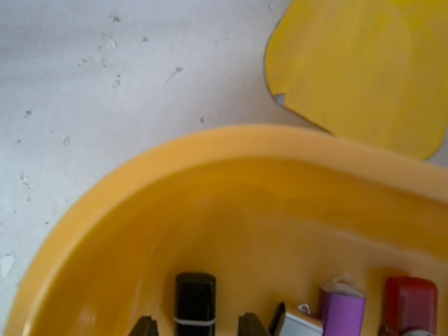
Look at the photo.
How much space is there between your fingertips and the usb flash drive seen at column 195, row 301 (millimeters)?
Approximately 10mm.
